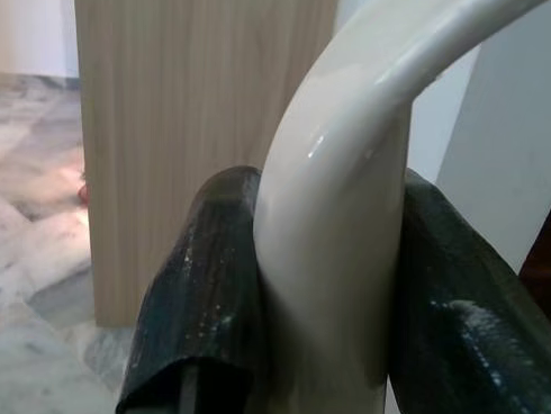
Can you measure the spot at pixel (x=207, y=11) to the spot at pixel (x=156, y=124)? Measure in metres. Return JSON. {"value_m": 0.221}
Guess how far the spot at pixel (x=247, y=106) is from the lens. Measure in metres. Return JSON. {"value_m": 0.827}
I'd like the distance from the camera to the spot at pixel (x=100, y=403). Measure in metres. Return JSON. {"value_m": 0.896}
